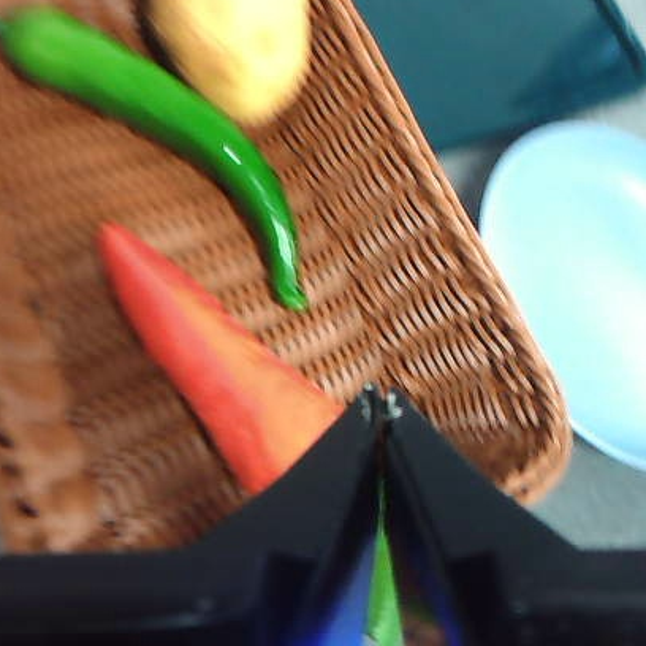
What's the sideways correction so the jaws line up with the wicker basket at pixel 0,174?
left 14.7 cm
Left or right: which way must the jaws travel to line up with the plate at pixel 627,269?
right
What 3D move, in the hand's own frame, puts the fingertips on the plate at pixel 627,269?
right 14.5 cm, down 7.8 cm and forward 28.1 cm
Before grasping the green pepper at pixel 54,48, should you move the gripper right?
no
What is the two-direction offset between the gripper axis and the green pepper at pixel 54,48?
left 12.7 cm and up 5.3 cm
